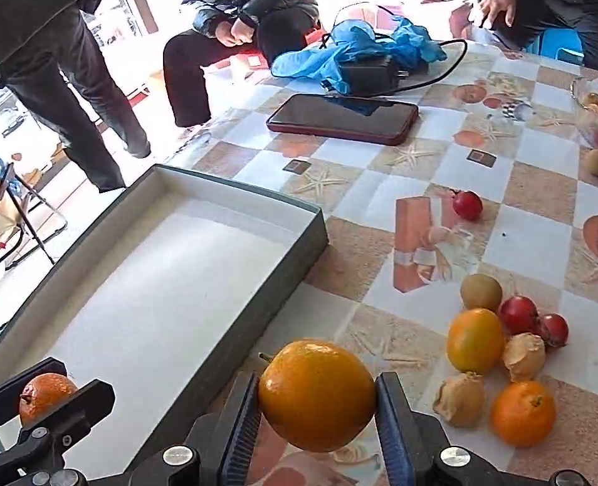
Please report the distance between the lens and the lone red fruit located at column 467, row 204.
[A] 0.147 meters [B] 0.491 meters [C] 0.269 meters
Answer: [C] 0.269 meters
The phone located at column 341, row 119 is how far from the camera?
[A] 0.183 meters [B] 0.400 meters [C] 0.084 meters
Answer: [B] 0.400 meters
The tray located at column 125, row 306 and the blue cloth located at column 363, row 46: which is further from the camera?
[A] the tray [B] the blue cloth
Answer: [B] the blue cloth
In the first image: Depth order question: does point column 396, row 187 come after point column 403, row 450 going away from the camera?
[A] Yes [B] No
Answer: [A] Yes
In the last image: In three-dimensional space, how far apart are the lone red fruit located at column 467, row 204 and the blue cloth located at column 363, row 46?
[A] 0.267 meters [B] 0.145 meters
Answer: [A] 0.267 meters
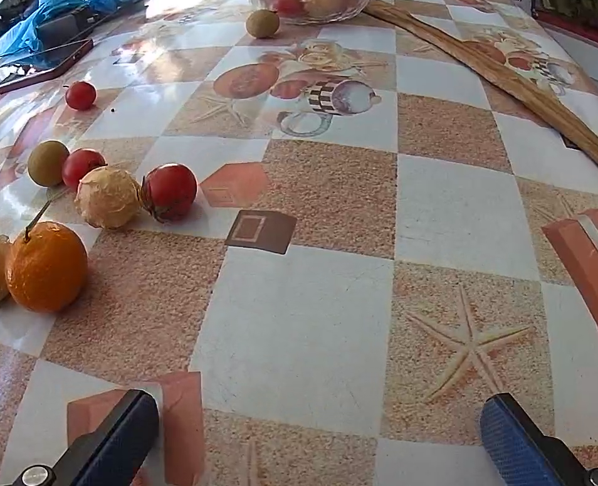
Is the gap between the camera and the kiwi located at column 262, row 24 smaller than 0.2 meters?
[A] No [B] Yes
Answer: [A] No
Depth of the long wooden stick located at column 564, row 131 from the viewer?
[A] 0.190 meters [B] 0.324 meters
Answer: [A] 0.190 meters
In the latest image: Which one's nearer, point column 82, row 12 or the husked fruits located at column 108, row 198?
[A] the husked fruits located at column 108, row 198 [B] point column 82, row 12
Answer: [A] the husked fruits located at column 108, row 198
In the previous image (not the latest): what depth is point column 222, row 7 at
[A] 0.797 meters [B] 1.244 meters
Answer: [B] 1.244 meters
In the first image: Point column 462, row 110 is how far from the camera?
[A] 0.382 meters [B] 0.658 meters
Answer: [A] 0.382 meters
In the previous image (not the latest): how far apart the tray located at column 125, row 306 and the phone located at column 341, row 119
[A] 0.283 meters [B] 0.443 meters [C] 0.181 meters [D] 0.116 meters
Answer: [A] 0.283 meters
